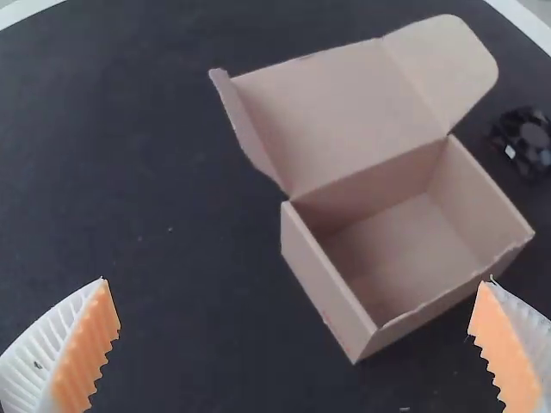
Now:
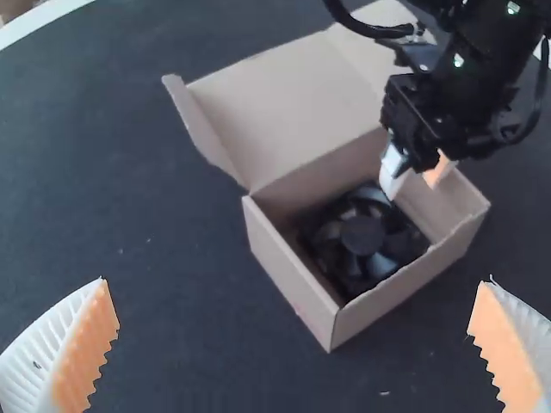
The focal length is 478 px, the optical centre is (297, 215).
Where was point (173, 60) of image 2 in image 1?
[211, 47]
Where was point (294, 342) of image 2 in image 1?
[322, 353]
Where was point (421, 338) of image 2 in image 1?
[447, 357]
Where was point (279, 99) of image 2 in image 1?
[327, 103]
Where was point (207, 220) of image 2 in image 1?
[239, 219]
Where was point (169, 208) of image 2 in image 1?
[200, 203]
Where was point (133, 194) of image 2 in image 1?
[162, 184]
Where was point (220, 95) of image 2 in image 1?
[266, 93]
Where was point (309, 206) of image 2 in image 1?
[347, 214]
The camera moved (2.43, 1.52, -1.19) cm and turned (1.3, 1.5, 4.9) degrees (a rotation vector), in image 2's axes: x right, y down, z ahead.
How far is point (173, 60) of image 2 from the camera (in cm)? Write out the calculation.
Match in image 1: (211, 47)
Lens distortion: too large to triangulate
Estimated depth ≈ 64.9 cm
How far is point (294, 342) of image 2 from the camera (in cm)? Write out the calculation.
Match in image 1: (322, 353)
Lens distortion: too large to triangulate
Estimated depth ≈ 41.2 cm
